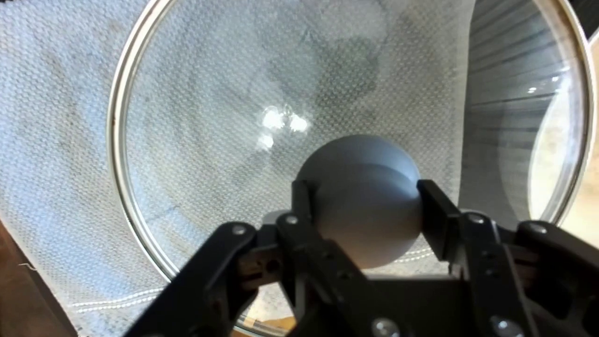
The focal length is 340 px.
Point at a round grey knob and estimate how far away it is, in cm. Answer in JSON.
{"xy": [363, 176], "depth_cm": 14.3}
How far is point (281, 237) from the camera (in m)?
0.116
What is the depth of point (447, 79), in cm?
26.6
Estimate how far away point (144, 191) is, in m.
0.305
